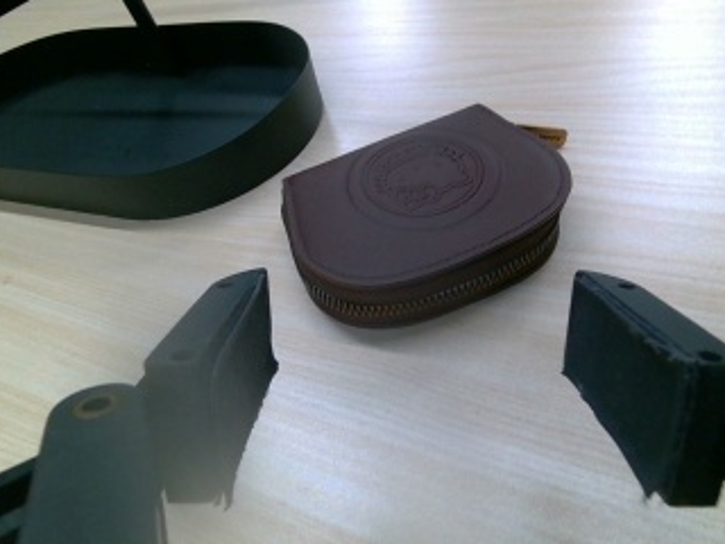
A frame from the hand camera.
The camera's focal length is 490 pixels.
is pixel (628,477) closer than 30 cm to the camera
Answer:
Yes
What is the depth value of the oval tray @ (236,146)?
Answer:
23.6 cm
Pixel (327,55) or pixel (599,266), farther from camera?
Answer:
Pixel (327,55)
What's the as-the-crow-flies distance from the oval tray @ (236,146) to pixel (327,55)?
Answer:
14.0 cm
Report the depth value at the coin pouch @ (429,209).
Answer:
18.2 cm
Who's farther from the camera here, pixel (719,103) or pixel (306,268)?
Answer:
Pixel (719,103)
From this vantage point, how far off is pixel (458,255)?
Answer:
16.5 cm
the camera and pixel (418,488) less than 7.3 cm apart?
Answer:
No
